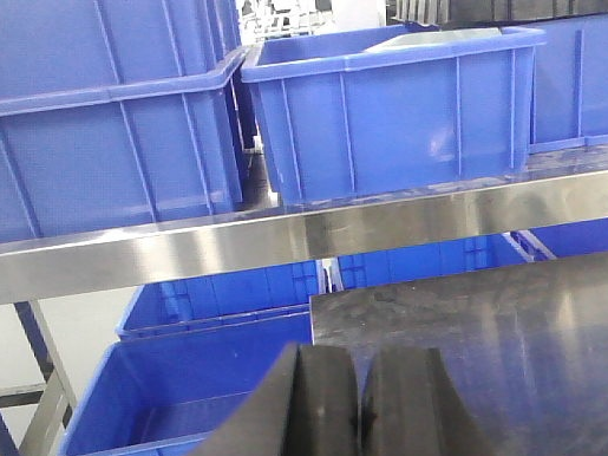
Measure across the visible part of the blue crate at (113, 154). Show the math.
True span: about 15.5 cm
Endpoints: (105, 88), (123, 225)
Span in pixels = sqrt((123 - 105)^2 + (225 - 88)^2) = 138 px
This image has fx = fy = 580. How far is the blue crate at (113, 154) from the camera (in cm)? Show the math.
Depth = focal length * true span / span in pixels = 580 * 15.5 / 138 = 65.1 cm
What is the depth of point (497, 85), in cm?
67.7
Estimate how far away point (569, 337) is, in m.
0.544
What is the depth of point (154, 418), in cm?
115.0
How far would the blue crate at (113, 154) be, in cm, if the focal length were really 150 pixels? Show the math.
Depth = focal length * true span / span in pixels = 150 * 15.5 / 138 = 16.8 cm
